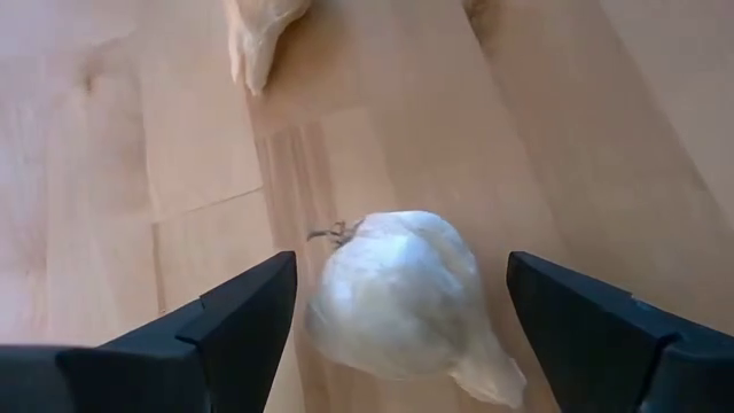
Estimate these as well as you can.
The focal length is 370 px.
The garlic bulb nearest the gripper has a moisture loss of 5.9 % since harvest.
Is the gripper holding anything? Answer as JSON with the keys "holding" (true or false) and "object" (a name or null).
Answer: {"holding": false, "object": null}
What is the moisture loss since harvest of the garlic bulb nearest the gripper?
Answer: 5.9 %
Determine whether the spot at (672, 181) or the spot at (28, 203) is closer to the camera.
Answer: spot at (672, 181)
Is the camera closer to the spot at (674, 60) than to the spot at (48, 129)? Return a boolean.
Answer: true
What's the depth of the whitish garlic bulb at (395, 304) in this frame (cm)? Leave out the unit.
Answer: 8.8
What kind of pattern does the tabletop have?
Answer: wood grain in joined planks
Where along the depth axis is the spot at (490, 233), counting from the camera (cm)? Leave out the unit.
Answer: 12.0
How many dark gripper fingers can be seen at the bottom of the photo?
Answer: two
